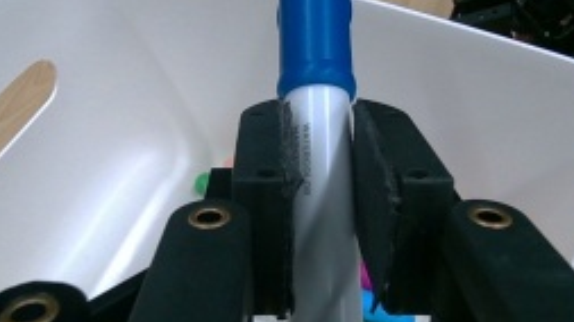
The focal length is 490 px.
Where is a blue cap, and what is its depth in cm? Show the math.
Pixel: (316, 14)
Edge pixels: (279, 10), (349, 11)
Apparent span = sqrt((349 - 279)**2 + (11 - 10)**2) = 70 px
Real span ~ 1.6 cm
Distance from the camera = focal length * real span / apparent span = 490 * 1.6 / 70 = 11.2 cm
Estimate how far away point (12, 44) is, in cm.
20.6
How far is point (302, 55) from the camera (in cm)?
10.7
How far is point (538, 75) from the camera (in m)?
0.20
